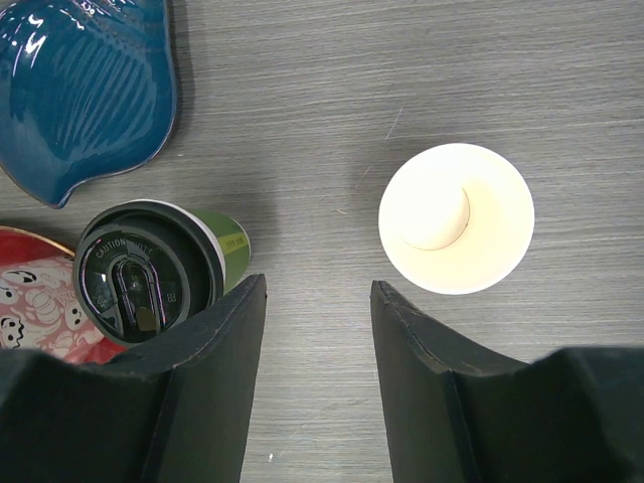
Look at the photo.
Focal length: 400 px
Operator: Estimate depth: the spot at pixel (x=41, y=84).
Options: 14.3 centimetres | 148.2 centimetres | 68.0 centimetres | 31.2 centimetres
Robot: 31.2 centimetres
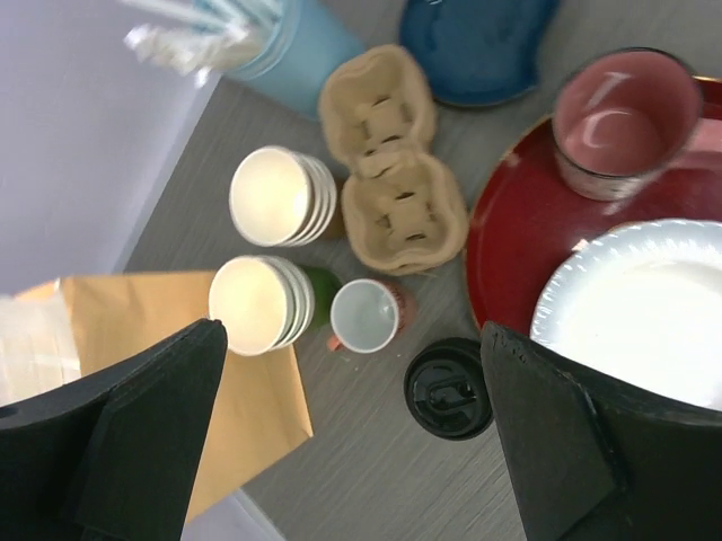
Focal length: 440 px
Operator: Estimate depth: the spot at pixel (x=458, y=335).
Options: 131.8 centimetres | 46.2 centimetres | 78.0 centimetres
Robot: 46.2 centimetres
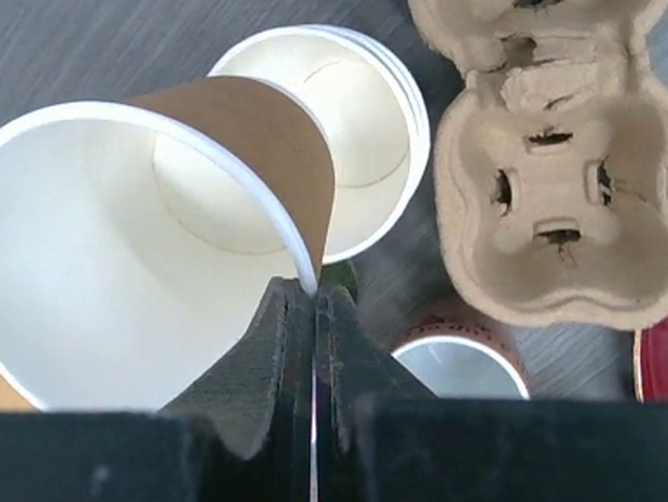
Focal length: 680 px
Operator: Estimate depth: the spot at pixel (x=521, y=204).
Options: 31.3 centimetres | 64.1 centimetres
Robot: 31.3 centimetres
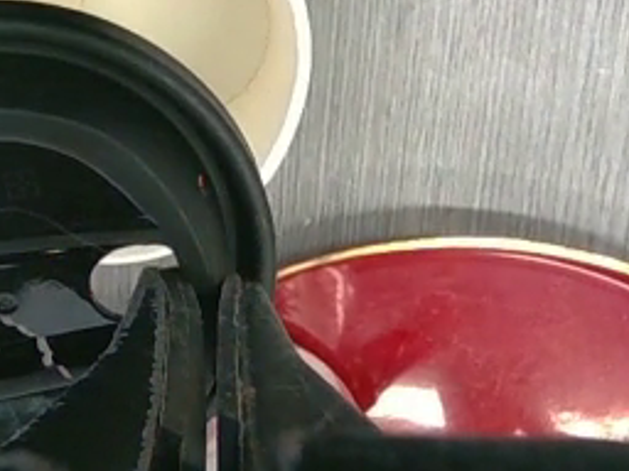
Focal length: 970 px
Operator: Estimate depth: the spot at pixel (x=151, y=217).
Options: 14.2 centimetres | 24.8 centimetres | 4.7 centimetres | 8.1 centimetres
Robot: 14.2 centimetres
